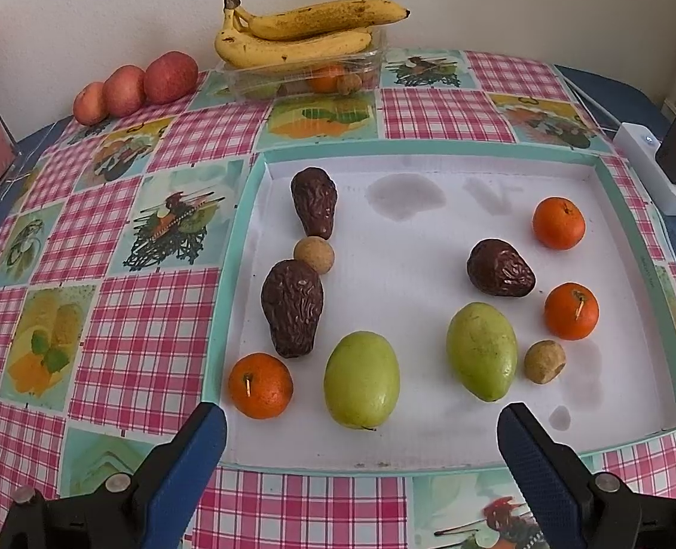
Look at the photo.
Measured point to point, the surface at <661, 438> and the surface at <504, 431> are 18 cm apart.
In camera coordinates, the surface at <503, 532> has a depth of 15 cm.
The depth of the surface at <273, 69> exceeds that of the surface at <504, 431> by 24 cm.
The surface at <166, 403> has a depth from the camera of 21 cm.
